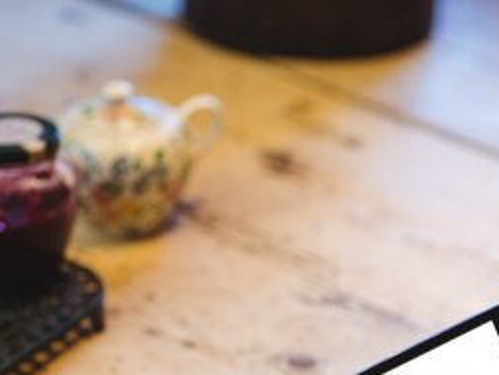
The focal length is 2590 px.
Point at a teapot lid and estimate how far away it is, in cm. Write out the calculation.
Location: (118, 110)
Edge pixels: (63, 114), (171, 108)
Span in pixels = √((171 − 63)² + (114 − 108)²) = 108 px
Actual span ≈ 6.4 cm
Distance = focal length × actual span / span in pixels = 2590 × 6.4 / 108 = 153.5 cm
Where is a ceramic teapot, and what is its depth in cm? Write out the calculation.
Location: (134, 156)
Edge pixels: (81, 213), (203, 95)
Span in pixels = √((203 − 81)² + (213 − 95)²) = 170 px
Actual span ≈ 10.1 cm
Distance = focal length × actual span / span in pixels = 2590 × 10.1 / 170 = 153.9 cm
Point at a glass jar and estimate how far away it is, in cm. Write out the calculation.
Location: (10, 203)
Edge pixels: (6, 114), (14, 291)
Span in pixels = √((14 − 6)² + (291 − 114)²) = 177 px
Actual span ≈ 9.8 cm
Distance = focal length × actual span / span in pixels = 2590 × 9.8 / 177 = 143.4 cm
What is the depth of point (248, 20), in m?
1.791
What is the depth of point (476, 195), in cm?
163.5
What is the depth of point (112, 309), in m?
1.478
